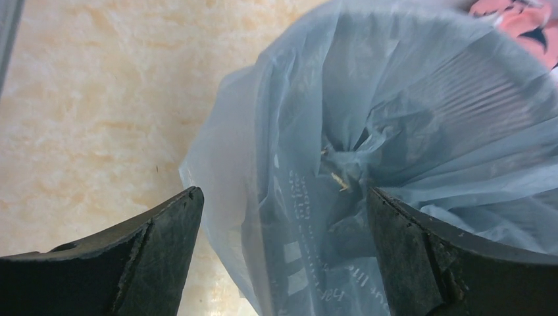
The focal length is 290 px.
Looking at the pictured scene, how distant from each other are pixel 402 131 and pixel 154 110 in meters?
0.353

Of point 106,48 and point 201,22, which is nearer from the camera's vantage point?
point 106,48

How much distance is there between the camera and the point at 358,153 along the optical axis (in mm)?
276

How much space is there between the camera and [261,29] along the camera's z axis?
50.2 cm

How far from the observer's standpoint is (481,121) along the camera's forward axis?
22.1 cm

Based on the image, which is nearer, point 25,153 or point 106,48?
point 25,153

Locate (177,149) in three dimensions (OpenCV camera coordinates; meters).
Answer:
(-0.159, -0.013, 0.427)

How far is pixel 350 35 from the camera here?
19.2 centimetres

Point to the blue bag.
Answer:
(316, 165)

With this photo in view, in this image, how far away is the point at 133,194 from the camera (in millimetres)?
400

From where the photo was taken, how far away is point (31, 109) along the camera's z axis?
1.271 feet

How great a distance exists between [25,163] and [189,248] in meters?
0.389

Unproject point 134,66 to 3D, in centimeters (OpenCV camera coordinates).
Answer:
(-22.9, -14.0, 43.4)

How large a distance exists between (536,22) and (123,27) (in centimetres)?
74.7

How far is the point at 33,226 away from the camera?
14.26 inches

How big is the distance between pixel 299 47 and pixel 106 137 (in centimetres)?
34.6

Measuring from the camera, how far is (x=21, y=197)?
36.5cm

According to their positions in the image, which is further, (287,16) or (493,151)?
(287,16)
